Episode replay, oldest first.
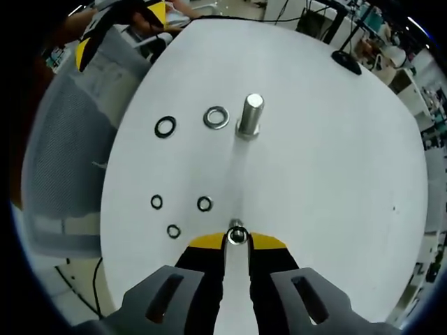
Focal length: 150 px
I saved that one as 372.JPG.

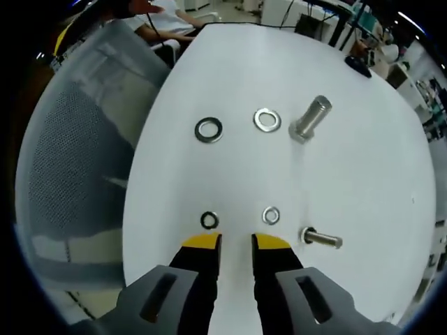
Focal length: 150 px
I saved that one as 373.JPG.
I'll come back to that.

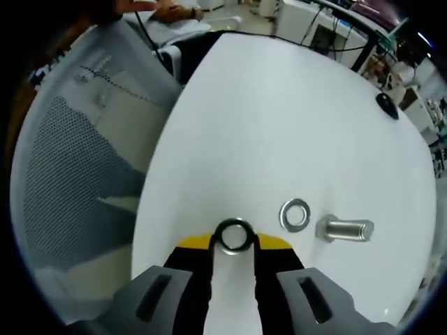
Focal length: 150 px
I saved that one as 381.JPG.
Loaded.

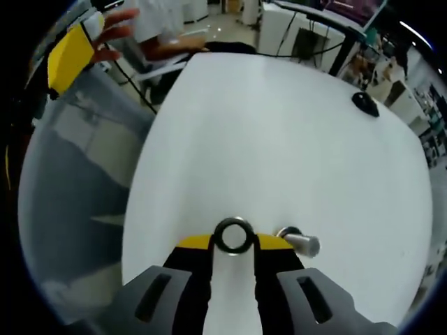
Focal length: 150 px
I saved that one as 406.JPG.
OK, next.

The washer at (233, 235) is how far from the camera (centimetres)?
about 15.8 cm

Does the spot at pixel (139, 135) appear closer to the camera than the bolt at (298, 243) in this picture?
no

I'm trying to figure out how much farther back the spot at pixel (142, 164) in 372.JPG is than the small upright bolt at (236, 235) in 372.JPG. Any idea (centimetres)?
about 6.3 cm

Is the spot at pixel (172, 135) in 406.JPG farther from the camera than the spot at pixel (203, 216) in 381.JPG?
yes

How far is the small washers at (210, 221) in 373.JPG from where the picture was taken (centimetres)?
about 14.2 cm

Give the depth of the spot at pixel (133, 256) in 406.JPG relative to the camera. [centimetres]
about 14.6 cm

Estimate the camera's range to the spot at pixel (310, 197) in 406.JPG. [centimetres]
about 17.0 cm

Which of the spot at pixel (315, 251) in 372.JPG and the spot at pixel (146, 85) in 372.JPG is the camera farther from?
the spot at pixel (146, 85) in 372.JPG

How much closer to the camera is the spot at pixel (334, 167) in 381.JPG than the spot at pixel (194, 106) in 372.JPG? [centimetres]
4.5 cm

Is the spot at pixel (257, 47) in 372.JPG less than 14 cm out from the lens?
no

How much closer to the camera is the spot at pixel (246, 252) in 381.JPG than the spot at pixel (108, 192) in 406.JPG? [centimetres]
5.4 cm

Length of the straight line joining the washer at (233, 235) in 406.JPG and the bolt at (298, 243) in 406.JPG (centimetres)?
about 7.7 cm

